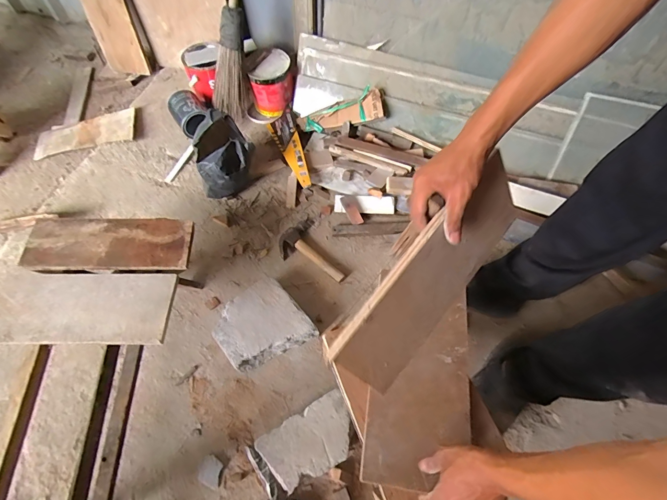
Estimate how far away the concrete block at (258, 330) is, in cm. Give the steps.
Edges: (223, 352), (296, 302)
True span ≈ 22.0 cm
Span in pixels = sqrt((296 - 223)^2 + (352 - 302)^2) = 88 px
Focal length ≈ 350 px
Distance = focal length * true span / span in pixels = 350 * 22.0 / 88 = 87.5 cm
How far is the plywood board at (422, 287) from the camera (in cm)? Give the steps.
Edges: (506, 174), (348, 371)
True span ≈ 34.9 cm
Span in pixels = sqrt((506 - 348)^2 + (371 - 174)^2) = 253 px
Distance = focal length * true span / span in pixels = 350 * 34.9 / 253 = 48.3 cm
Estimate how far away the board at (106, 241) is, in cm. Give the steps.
Edges: (25, 244), (191, 246)
True span ≈ 37.2 cm
Span in pixels = sqrt((191 - 25)^2 + (246 - 244)^2) = 166 px
Distance = focal length * true span / span in pixels = 350 * 37.2 / 166 = 78.4 cm
